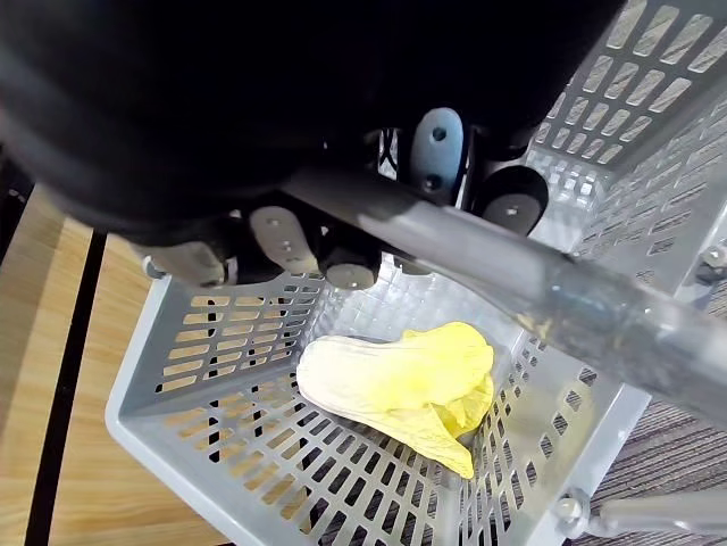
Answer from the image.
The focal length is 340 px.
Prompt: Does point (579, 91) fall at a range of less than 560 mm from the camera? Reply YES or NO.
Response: YES

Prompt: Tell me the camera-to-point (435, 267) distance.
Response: 74 mm

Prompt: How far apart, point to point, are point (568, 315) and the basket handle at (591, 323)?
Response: 4 mm

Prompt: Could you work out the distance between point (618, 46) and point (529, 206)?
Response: 201 mm

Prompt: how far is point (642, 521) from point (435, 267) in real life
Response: 111 mm

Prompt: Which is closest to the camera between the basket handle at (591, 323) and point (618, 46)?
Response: the basket handle at (591, 323)

